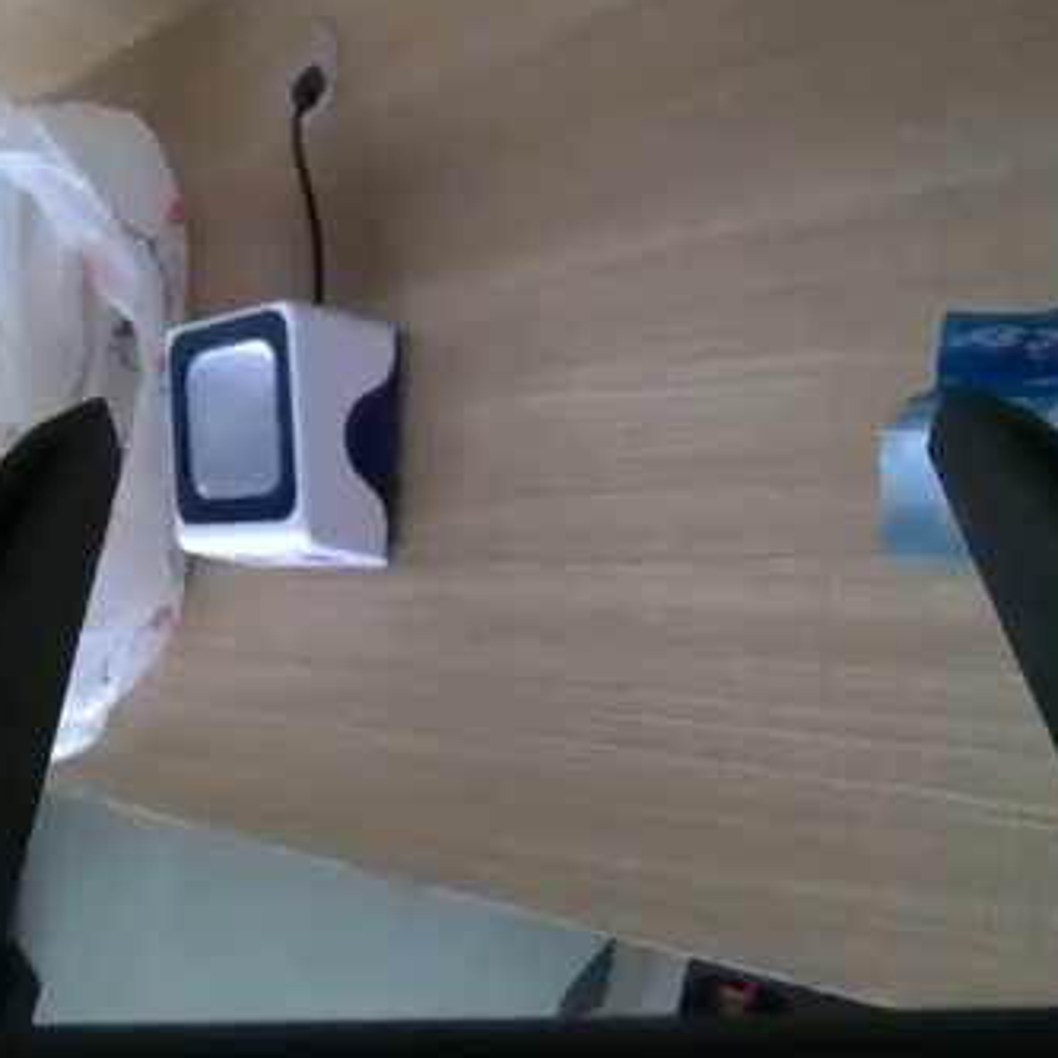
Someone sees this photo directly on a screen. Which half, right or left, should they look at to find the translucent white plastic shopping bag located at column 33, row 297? left
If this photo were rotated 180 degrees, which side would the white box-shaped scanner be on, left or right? right
